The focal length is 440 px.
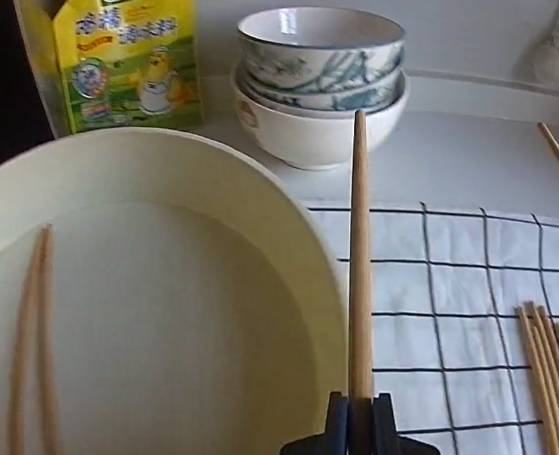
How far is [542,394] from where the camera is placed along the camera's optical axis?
230mm

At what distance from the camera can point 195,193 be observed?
290mm

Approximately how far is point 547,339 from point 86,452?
0.979 feet

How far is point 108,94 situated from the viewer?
36.4cm

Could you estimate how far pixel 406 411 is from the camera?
0.232 metres

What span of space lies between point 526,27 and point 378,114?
230 millimetres

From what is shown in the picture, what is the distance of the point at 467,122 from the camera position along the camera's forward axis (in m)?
0.429

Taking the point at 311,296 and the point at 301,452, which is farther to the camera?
the point at 311,296

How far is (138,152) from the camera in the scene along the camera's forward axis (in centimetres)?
28.0

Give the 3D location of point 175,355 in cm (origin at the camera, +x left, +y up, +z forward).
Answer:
(5.9, -6.8, 23.3)

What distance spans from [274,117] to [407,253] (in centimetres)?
13.2

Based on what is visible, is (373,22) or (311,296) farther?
(373,22)

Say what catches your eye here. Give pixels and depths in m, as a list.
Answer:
- basin (317,243): 0.213 m

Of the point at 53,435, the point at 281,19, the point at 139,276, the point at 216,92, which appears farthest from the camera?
the point at 216,92

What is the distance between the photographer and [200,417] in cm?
21.0

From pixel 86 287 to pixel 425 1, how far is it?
362 millimetres

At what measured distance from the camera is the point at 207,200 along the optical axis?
0.946 feet

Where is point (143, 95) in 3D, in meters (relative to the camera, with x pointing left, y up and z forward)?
(0.123, 0.119, 0.372)
